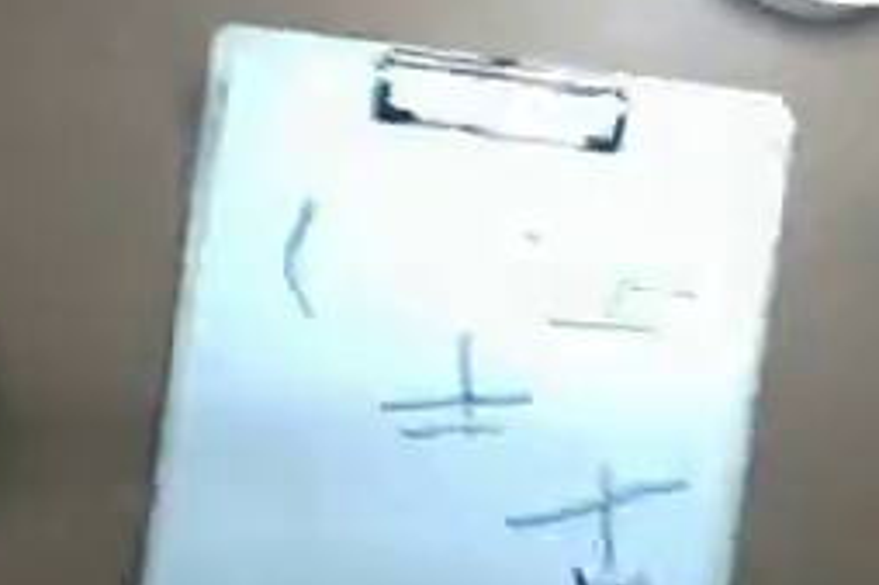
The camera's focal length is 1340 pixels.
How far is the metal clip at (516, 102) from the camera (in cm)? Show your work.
Physical size ≈ 9.8 cm
Edge pixels: (372, 81), (628, 120)
Size in the image = √((628 - 372)² + (120 - 81)²) = 259 px
Depth = focal length · physical size / size in the image = 1340 · 9.8 / 259 = 50.7 cm
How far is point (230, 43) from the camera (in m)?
0.504
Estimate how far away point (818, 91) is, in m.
0.508
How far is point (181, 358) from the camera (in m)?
0.507
